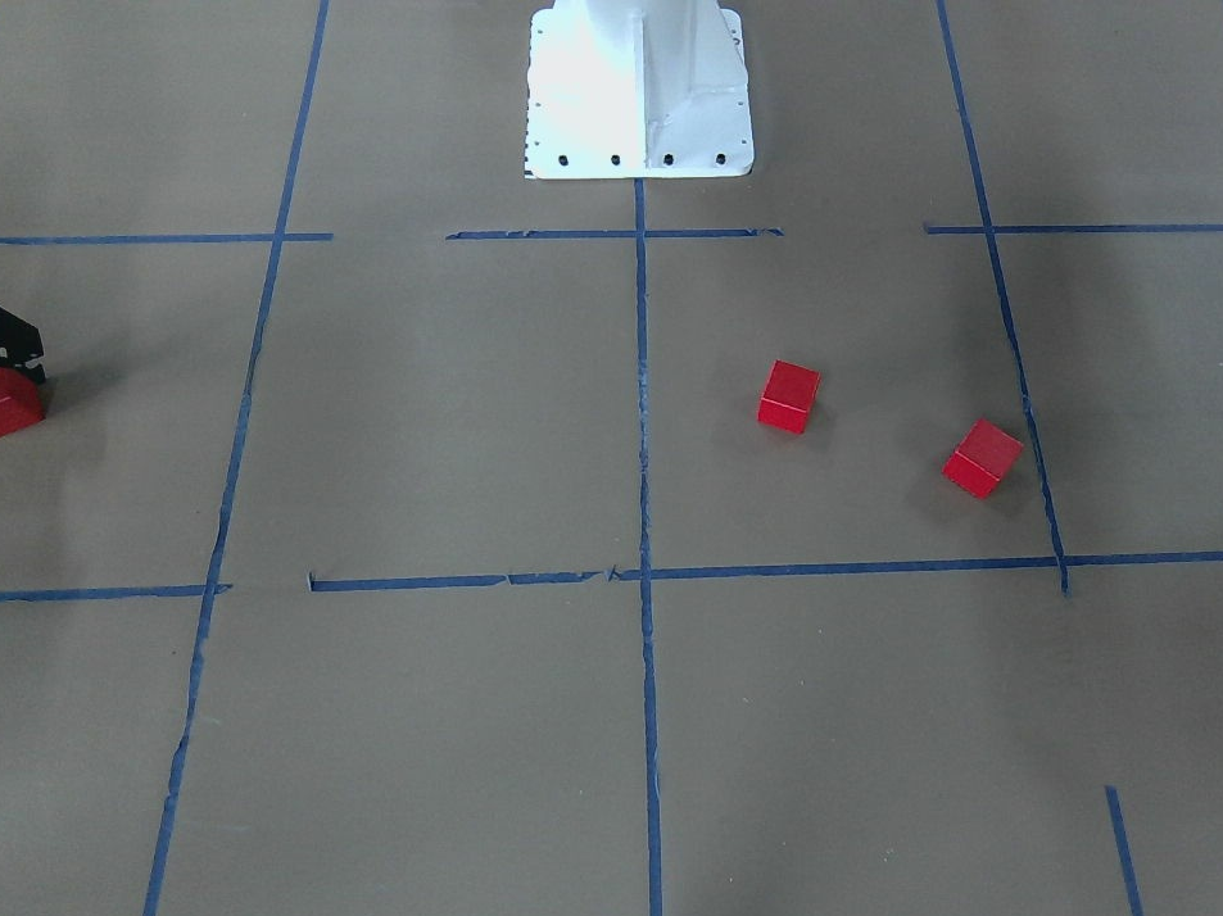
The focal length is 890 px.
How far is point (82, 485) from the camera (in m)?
0.846
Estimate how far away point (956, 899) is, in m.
0.731
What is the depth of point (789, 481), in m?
0.881
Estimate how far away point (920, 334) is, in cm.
96.0
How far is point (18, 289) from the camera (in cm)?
93.2
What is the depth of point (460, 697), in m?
0.783
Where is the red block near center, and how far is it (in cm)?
(788, 398), 86.3 cm
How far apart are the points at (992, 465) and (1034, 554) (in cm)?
10.0
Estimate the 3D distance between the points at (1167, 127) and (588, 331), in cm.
77.1
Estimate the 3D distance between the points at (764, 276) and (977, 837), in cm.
59.8
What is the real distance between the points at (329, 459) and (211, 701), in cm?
24.0
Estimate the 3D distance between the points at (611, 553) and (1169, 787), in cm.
54.0
